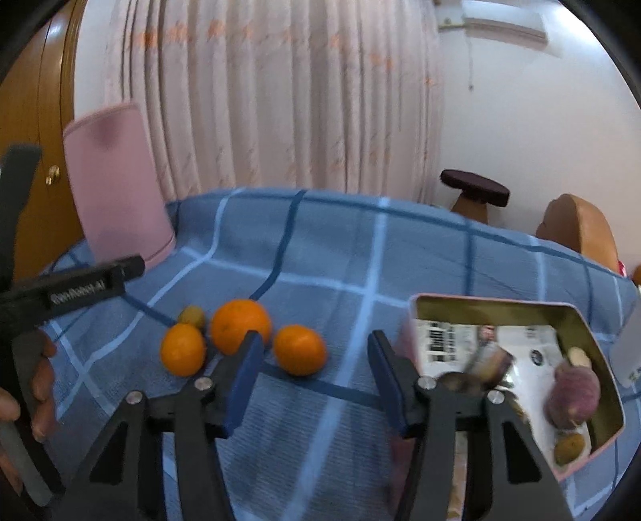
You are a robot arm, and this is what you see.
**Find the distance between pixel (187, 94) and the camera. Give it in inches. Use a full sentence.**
The z-distance from the camera to pixel (187, 94) is 24.9 in.

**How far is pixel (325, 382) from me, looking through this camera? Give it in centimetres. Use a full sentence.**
The distance from the camera to pixel (325, 382) is 15.9 cm.

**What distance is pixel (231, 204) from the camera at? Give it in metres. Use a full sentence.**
Pixel (231, 204) appears at a camera distance of 0.310 m.

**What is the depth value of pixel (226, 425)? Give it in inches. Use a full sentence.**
The depth of pixel (226, 425) is 2.4 in.

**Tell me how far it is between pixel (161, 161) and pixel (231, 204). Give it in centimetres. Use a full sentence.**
The real-world distance between pixel (161, 161) and pixel (231, 204) is approximately 67.2 cm.

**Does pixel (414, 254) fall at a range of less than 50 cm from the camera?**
yes

